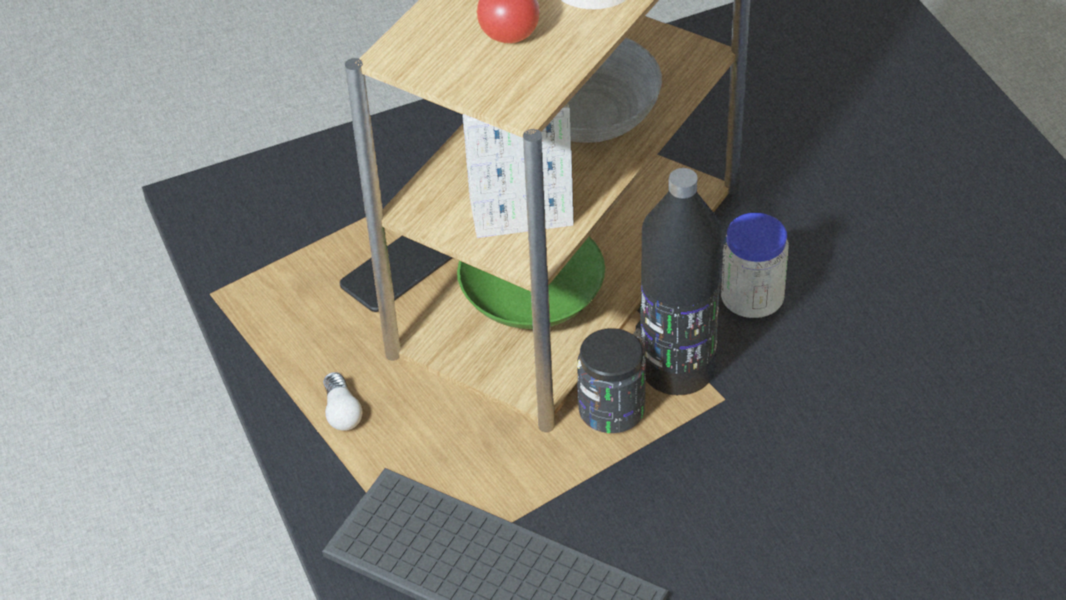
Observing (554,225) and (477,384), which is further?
(477,384)

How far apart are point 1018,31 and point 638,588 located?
2.107 metres

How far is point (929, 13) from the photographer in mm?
2742

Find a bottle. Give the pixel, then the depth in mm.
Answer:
[680,288], 2155 mm

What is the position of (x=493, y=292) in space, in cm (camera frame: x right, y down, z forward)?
(-4.8, -1.0, 239.3)

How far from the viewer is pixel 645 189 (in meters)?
2.512

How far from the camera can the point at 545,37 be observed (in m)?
2.030

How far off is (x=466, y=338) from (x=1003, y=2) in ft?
6.419

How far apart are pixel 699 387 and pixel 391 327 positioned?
0.368 metres

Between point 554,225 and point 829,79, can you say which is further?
point 829,79

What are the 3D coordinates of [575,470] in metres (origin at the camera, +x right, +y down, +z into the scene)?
(0.049, 0.193, 2.222)

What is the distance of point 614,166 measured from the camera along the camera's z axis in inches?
87.40

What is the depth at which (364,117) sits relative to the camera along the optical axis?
2056mm

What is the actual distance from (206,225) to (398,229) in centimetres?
43.6

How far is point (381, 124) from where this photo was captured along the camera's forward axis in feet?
8.621

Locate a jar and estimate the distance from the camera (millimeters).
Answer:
[611, 381], 2185 millimeters

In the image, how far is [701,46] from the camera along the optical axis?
2355 millimetres

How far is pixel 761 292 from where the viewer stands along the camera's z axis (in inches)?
91.68

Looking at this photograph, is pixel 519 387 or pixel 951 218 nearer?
pixel 519 387
